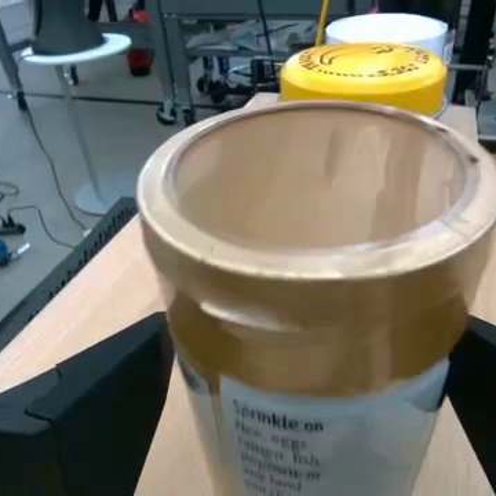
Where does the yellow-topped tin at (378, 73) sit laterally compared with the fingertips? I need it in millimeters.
right 21 millimeters
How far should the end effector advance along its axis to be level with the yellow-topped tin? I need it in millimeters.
42 millimeters
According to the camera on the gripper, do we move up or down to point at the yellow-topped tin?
up
